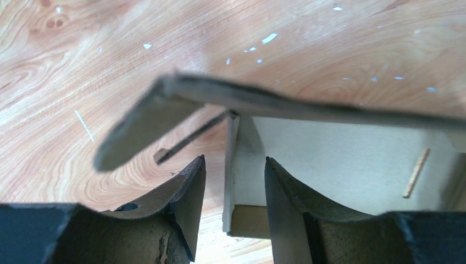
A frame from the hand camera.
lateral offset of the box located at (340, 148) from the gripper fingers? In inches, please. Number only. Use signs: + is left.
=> -2.7
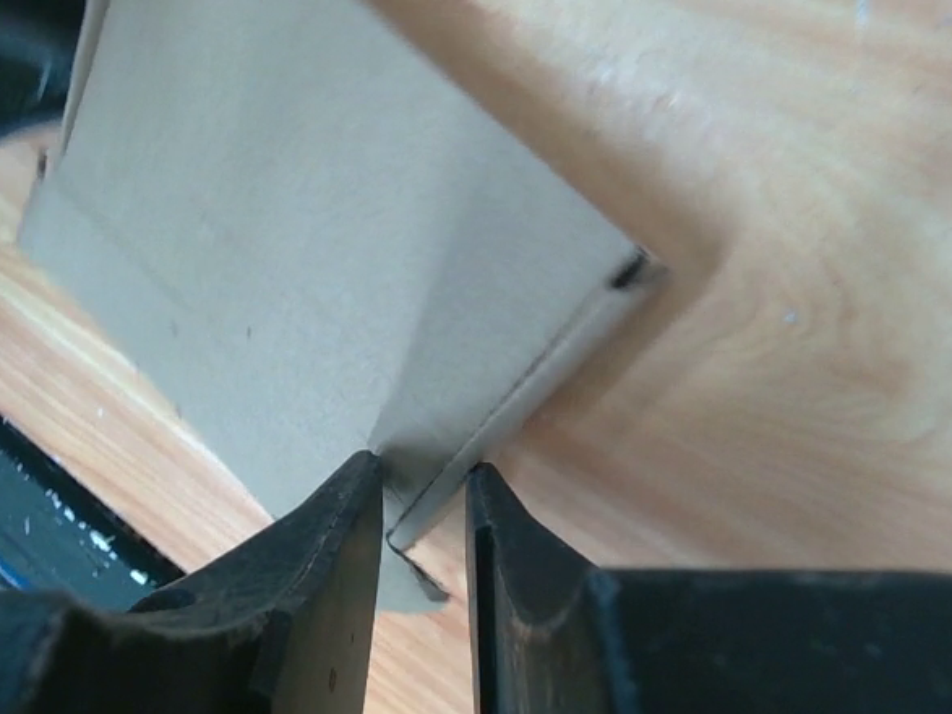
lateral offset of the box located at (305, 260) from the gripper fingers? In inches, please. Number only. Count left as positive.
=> +1.0
